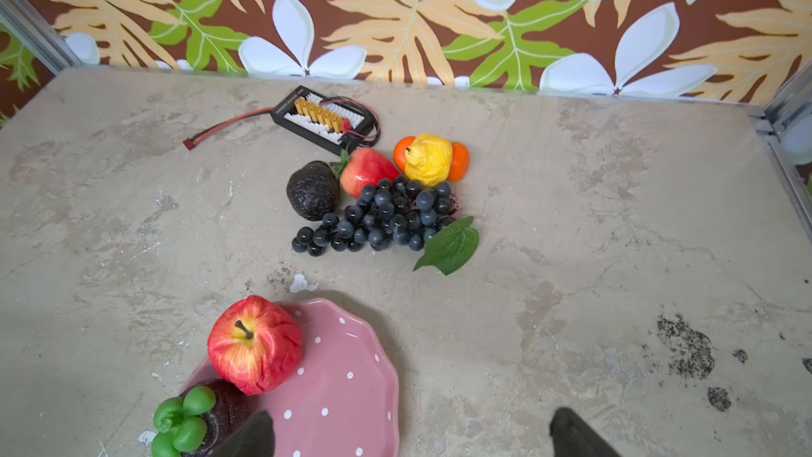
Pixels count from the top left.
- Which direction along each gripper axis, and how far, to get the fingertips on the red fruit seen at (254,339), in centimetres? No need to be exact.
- Left: 12 cm, down: 8 cm, forward: 13 cm.
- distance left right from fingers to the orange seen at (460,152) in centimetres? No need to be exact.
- Right: 6 cm.
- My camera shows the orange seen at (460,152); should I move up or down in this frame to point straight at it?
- Up.
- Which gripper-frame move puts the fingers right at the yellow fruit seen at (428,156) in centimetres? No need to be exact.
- Right: 2 cm, up: 2 cm, forward: 28 cm.
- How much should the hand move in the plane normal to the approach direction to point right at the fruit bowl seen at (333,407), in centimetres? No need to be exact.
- Left: 7 cm, down: 16 cm.
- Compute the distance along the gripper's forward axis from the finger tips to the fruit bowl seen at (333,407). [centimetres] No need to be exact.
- 13 cm.
